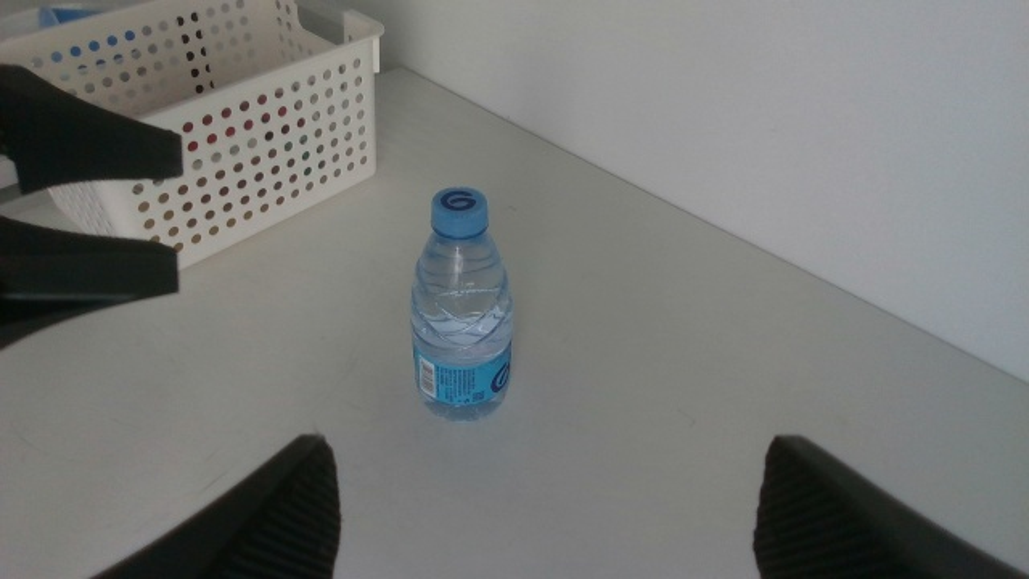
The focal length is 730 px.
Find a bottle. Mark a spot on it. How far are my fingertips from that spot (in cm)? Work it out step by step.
Where the fingertips would meet: at (554, 481), depth ≈ 11.9 cm
Bottle: at (462, 306), depth ≈ 41.8 cm
Forward = object depth - fingertip depth = 41.8 - 11.9 = 29.9 cm
Right of the fingertips ≈ -3.7 cm
Down from the fingertips ≈ -2.1 cm
Total distance = √(forward² + right² + down²) = √(29.9² + (-3.7)² + (-2.1)²) = 30.2 cm
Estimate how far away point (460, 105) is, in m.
0.855
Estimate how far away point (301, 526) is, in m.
0.100
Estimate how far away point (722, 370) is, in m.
0.549
